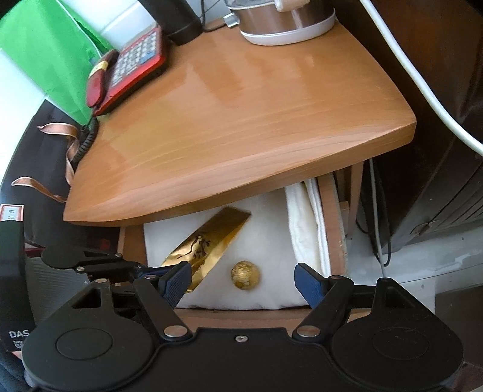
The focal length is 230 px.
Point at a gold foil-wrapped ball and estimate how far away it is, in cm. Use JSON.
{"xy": [244, 275], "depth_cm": 28.0}
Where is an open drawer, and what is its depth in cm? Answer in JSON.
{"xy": [335, 238], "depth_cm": 20.2}
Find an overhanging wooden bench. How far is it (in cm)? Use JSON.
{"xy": [241, 115], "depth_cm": 19.2}
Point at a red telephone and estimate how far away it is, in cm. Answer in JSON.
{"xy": [133, 66], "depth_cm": 28.6}
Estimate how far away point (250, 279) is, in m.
0.28
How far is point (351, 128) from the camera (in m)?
0.15
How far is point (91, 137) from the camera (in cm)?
31.9
